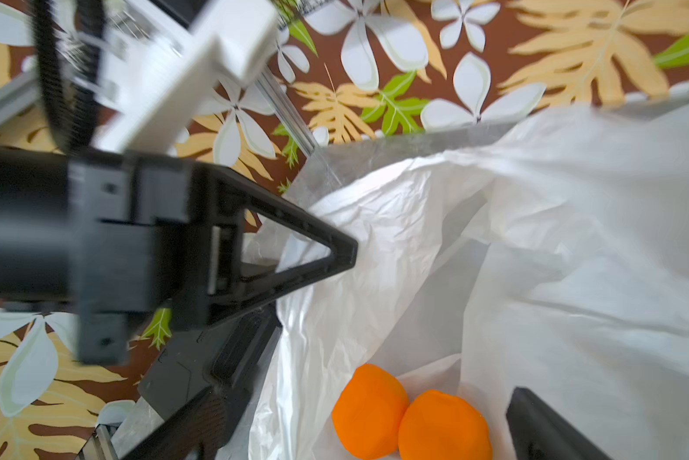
How far off is the orange at pixel (x=372, y=403) from the hand's fingertips? 8.3 in.
